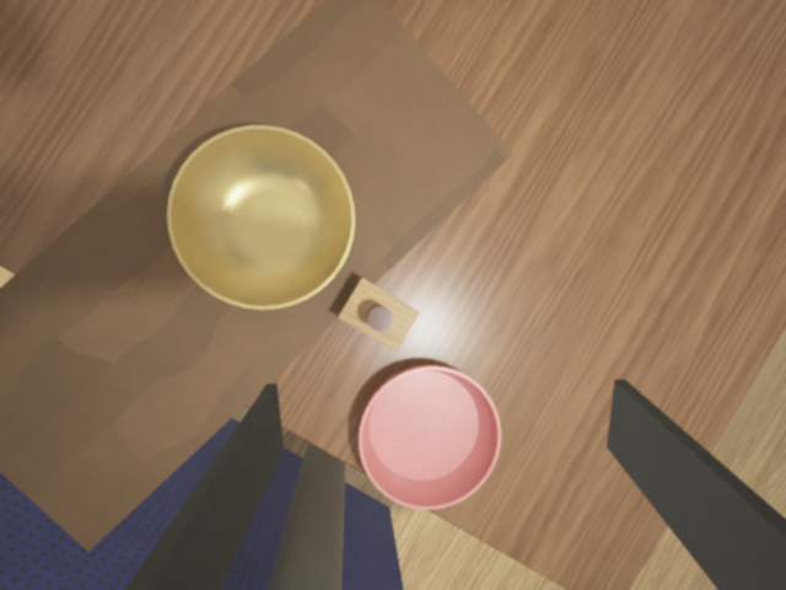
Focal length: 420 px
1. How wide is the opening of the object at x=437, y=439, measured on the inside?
0.129 m
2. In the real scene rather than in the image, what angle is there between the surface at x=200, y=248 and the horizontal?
54°
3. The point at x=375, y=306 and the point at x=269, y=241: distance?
0.126 m
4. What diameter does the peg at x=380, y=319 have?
0.021 m
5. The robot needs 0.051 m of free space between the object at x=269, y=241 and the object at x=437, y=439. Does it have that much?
yes
